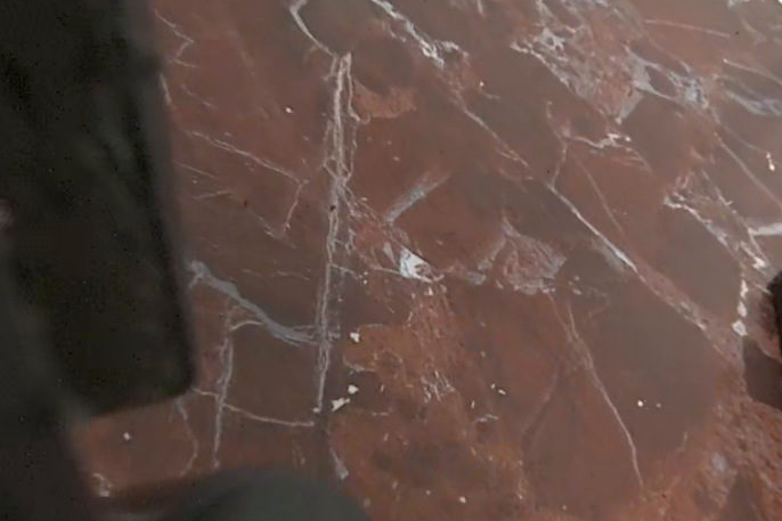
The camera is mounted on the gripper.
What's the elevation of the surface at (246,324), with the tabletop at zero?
It's 0mm up.

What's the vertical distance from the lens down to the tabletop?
It's 161mm up.

